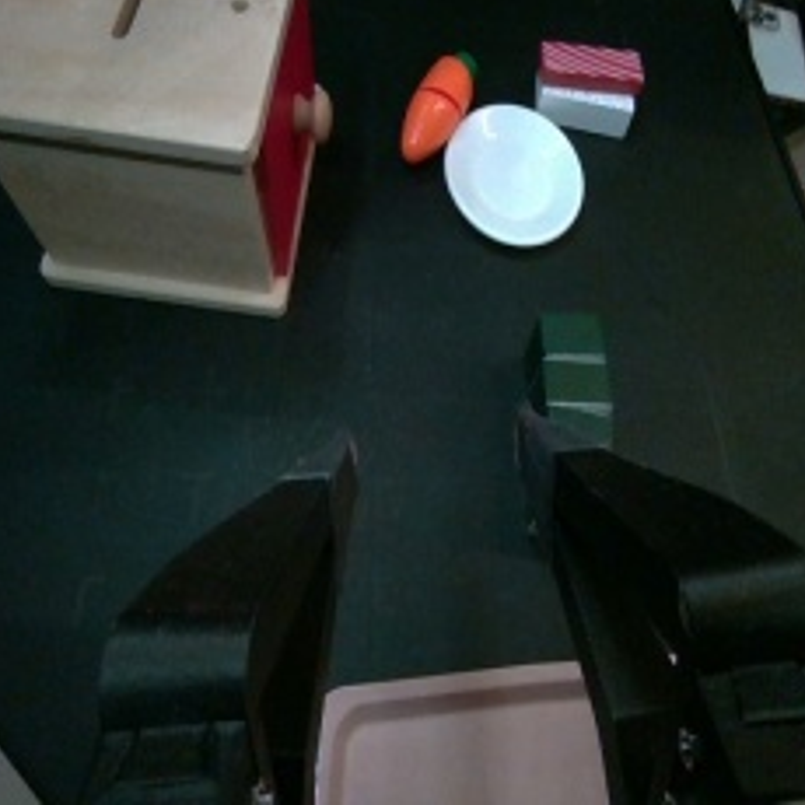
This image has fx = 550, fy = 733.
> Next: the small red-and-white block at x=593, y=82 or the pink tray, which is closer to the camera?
The pink tray.
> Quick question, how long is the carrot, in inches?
About 3.4 in.
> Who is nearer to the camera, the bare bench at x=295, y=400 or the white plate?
The bare bench.
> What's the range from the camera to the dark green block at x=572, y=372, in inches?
About 12.0 in.
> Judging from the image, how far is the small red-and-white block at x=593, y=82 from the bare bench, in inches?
About 11.9 in.
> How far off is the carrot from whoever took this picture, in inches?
About 16.3 in.
